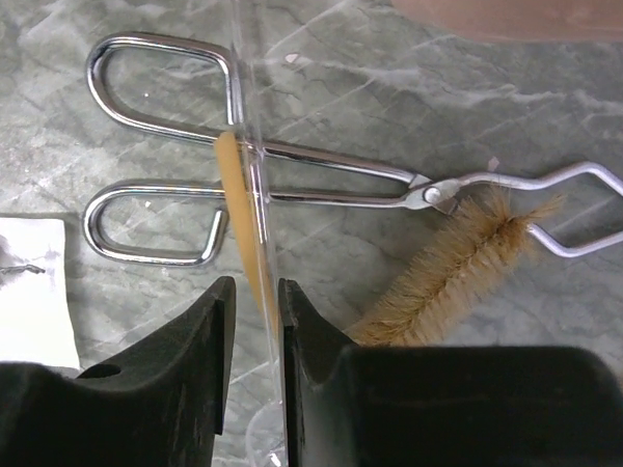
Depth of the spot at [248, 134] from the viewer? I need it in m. 0.150 meters.
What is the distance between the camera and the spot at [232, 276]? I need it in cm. 16.6 centimeters.
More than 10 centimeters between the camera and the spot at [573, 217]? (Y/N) Y.
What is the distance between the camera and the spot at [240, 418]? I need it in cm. 18.6 centimeters.
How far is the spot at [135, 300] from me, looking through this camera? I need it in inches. 6.5 inches.
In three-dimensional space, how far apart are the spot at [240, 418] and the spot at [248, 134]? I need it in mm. 117 millimeters.
